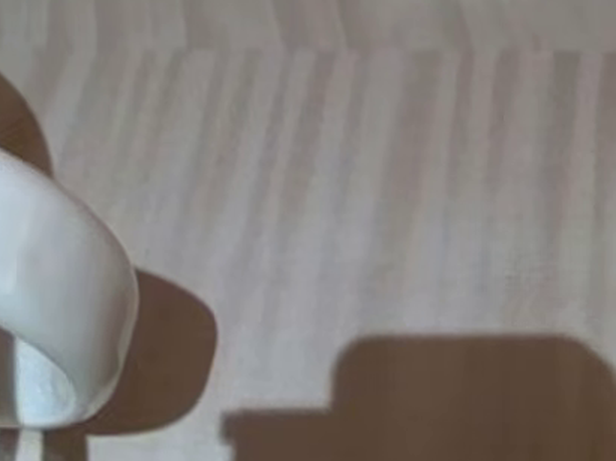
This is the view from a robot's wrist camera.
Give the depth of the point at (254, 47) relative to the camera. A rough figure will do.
It's roughly 20 cm from the lens.
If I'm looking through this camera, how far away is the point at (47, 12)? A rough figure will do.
It's about 20 cm away.
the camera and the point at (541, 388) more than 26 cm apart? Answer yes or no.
No.
